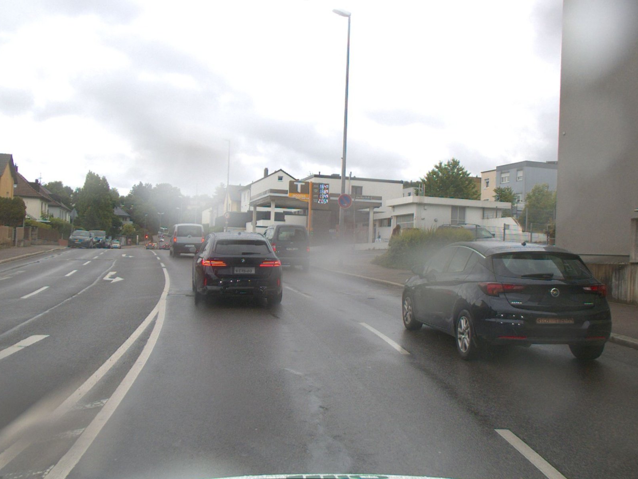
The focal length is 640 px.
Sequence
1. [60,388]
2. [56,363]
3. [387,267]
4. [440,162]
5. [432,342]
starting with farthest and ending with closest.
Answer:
[440,162], [387,267], [432,342], [56,363], [60,388]

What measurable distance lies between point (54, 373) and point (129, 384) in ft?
3.31

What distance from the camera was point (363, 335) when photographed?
971cm

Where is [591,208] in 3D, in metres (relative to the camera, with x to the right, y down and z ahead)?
(6.88, -0.74, 16.38)

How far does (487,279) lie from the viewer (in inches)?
301

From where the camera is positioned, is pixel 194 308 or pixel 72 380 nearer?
pixel 72 380

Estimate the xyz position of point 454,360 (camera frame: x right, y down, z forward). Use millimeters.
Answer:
(1610, 1367, 7676)

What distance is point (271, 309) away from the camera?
42.4 ft

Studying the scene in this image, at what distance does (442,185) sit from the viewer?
231 ft

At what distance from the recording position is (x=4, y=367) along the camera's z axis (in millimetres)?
7115

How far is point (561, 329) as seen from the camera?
23.6ft

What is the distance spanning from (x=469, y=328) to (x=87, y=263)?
2239 cm

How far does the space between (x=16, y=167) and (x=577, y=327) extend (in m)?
77.0

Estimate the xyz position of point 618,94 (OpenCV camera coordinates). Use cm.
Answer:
(728, -337, 1581)

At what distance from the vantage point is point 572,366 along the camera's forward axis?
23.6 ft

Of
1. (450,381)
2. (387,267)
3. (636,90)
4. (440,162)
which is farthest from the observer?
(440,162)

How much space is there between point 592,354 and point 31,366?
20.6 ft

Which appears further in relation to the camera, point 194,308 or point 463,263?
point 194,308

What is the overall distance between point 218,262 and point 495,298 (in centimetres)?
669

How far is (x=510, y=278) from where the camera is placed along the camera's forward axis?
7.33 m

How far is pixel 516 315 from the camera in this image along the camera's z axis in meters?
7.27

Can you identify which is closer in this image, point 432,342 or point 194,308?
point 432,342

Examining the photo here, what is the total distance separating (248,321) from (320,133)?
17130 millimetres
